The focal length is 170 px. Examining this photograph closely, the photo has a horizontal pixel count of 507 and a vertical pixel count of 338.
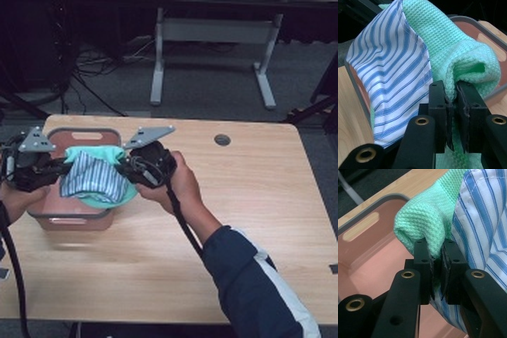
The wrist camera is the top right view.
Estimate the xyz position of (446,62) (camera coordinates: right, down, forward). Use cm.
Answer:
(1.4, -1.3, 9.8)

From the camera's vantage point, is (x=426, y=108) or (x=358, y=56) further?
(x=358, y=56)

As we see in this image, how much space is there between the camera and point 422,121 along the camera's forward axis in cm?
6.9

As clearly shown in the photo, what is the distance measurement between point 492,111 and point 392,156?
0.291m

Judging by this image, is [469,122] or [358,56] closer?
[469,122]

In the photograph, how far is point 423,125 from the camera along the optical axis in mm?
65

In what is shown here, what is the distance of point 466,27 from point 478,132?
0.335m

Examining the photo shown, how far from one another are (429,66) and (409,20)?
0.053 m

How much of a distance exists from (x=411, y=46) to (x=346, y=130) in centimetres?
24.3

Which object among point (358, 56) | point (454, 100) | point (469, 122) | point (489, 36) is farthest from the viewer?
point (489, 36)

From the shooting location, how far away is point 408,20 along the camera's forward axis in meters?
0.136

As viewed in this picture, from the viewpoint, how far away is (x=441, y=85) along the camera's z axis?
0.093m

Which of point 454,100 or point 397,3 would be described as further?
point 397,3

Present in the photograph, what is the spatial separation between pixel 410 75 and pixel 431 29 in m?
0.050

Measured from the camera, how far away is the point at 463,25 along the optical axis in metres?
0.363

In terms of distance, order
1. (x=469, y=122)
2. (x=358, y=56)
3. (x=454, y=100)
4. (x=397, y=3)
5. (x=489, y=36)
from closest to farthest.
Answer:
1. (x=469, y=122)
2. (x=454, y=100)
3. (x=397, y=3)
4. (x=358, y=56)
5. (x=489, y=36)

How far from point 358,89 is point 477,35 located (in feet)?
0.865

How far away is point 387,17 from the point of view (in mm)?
118

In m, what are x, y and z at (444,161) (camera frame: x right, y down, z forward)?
(0.012, 0.041, 0.088)

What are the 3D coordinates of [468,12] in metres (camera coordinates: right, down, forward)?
(0.406, -0.634, 1.418)

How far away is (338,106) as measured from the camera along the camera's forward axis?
0.327 metres

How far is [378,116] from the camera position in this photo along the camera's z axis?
122mm

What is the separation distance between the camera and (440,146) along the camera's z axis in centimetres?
7.5
